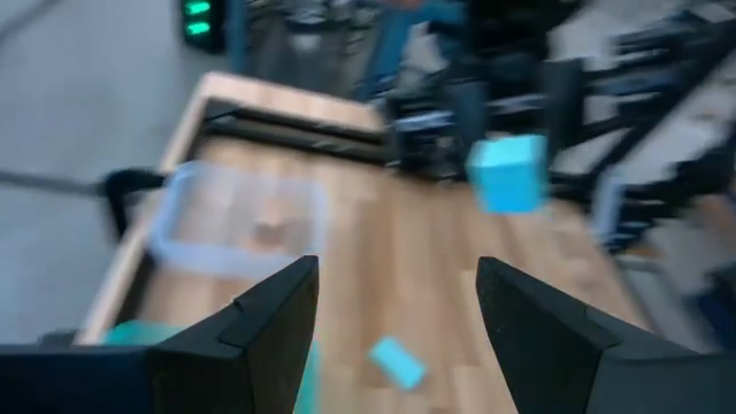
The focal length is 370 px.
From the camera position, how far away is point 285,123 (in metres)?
0.659

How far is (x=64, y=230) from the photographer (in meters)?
1.312

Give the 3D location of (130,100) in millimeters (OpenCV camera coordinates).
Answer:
(-1208, -552, 1855)

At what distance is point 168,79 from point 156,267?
2.002 m

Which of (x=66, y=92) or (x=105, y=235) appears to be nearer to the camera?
(x=105, y=235)

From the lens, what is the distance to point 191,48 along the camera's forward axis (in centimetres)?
231.3

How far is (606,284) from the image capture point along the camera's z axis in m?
0.637

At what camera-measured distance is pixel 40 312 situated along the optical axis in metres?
1.128

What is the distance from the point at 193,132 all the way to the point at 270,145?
0.119 m

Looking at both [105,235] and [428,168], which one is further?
[105,235]

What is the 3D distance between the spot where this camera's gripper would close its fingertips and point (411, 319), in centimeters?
39.8

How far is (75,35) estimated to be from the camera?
208.7cm

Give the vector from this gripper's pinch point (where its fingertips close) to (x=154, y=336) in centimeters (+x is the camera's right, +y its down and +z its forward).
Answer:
(-21.1, 9.8, 23.3)

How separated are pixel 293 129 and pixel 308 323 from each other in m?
0.605

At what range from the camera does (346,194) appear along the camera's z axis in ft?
1.982

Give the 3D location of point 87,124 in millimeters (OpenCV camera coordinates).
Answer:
(-1285, -390, 1675)

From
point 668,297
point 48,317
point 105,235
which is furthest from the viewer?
point 668,297

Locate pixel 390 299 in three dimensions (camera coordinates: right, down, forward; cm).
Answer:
(2.6, 11.9, 49.7)

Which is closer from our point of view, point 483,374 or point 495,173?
point 495,173

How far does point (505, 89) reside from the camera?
289 mm

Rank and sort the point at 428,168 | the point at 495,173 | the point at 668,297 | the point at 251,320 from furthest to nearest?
the point at 668,297 > the point at 428,168 > the point at 495,173 > the point at 251,320

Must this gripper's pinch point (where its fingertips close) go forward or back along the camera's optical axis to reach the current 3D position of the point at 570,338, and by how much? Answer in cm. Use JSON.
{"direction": "back", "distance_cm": 4.4}

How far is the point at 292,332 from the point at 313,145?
0.587 meters

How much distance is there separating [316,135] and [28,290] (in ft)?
3.801

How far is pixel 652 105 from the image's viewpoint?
0.609 metres

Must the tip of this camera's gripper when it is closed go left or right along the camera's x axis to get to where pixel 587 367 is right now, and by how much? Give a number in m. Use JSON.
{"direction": "right", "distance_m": 0.026}

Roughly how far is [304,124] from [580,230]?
0.561m
